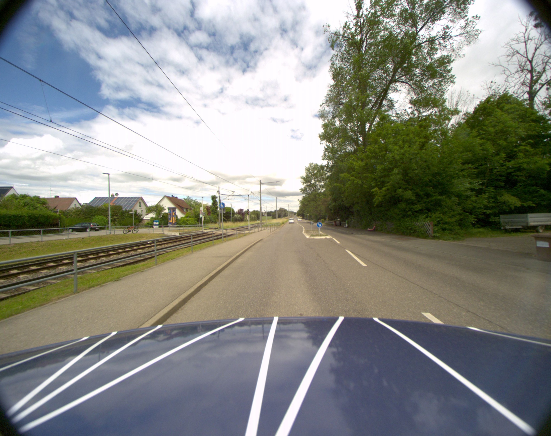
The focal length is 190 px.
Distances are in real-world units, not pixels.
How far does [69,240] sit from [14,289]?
12.2 m

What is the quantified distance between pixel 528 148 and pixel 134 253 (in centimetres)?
3135

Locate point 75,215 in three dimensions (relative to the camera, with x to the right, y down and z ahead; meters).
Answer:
(-34.13, -0.81, 32.94)

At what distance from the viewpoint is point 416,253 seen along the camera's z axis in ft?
30.1

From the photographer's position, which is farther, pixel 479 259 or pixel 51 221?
pixel 51 221

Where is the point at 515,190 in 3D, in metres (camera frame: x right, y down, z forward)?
(20.12, -2.49, 16.29)

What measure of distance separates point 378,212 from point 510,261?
1253cm

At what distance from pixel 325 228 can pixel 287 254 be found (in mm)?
21072

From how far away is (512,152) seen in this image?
16.6m

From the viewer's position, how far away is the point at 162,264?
23.8ft

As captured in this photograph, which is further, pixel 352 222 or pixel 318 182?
pixel 318 182

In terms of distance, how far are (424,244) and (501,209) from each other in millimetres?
11143

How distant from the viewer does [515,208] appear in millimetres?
16453

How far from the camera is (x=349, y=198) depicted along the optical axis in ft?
77.3

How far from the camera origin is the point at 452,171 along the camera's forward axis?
13021 mm

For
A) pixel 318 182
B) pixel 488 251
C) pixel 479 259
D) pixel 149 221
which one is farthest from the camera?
pixel 318 182

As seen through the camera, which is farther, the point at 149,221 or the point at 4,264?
the point at 149,221

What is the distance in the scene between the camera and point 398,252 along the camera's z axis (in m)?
9.29

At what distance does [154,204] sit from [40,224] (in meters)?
18.9

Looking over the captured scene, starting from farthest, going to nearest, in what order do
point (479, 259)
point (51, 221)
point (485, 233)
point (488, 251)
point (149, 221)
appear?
1. point (149, 221)
2. point (51, 221)
3. point (485, 233)
4. point (488, 251)
5. point (479, 259)

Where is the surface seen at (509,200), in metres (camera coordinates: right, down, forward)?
(17.88, -1.54, 14.86)

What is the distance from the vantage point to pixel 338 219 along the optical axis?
38.7 metres

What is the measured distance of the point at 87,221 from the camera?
32.9 m
